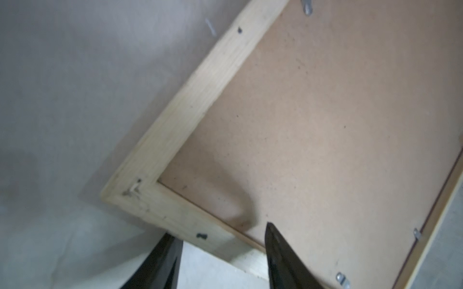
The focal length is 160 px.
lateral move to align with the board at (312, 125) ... Right by 6.4 centimeters.
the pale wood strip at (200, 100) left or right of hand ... Left.
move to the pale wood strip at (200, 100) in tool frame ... Left by 1.0 centimeters / up by 6.8 centimeters / forward by 1.7 centimeters.
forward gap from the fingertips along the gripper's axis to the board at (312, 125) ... 4.4 centimeters.
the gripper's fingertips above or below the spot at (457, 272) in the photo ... Above.
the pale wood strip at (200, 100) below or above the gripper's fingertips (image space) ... Above.
